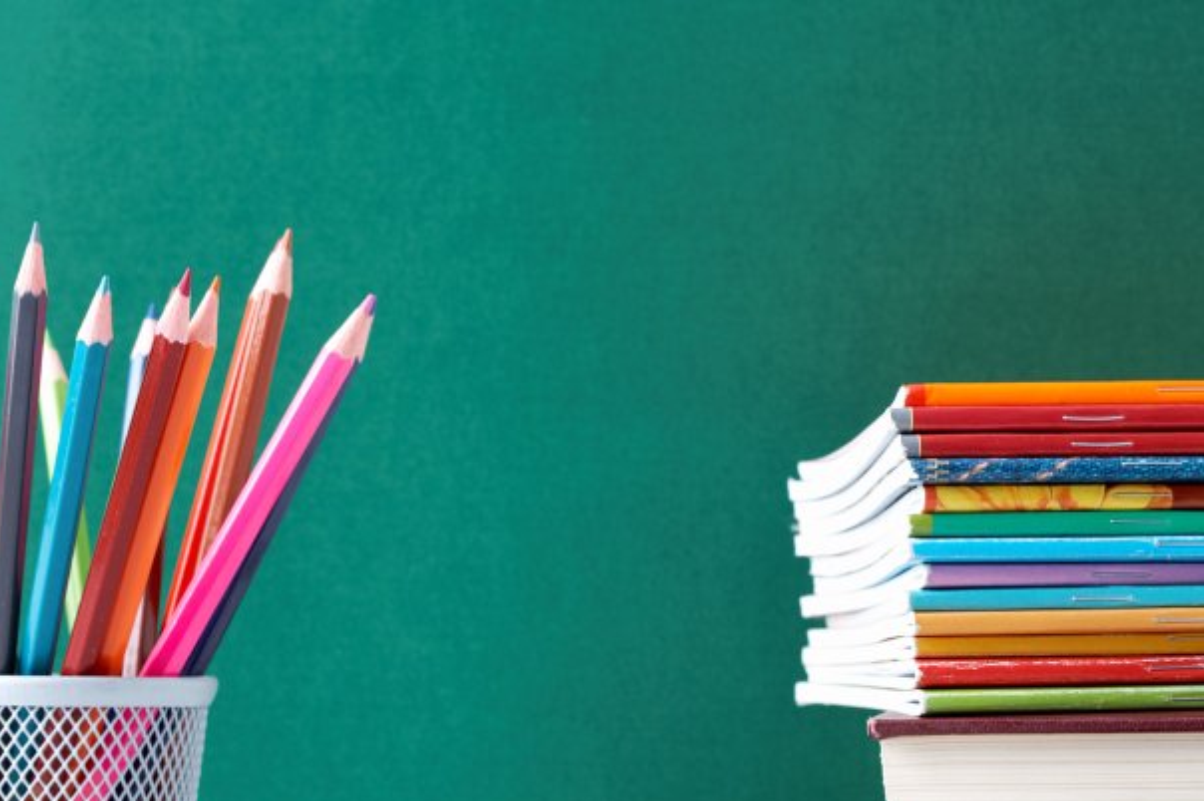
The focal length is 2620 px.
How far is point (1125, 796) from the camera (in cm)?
58.5
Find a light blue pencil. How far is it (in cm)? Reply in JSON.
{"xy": [68, 489], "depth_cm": 53.8}
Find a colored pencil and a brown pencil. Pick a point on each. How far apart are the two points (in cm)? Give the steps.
Colored pencil: pixel (16, 463), depth ≈ 53.6 cm
Brown pencil: pixel (130, 497), depth ≈ 53.8 cm
Difference in the image plane ≈ 2.4 cm
Depth difference = 53.8 − 53.6 = 0.2 cm
Straight-line distance = √(difference in the image plane² + depth difference²) = √(2.4² + 0.2²) = 2.4 cm
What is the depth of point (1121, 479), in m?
0.597
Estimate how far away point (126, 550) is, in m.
0.538
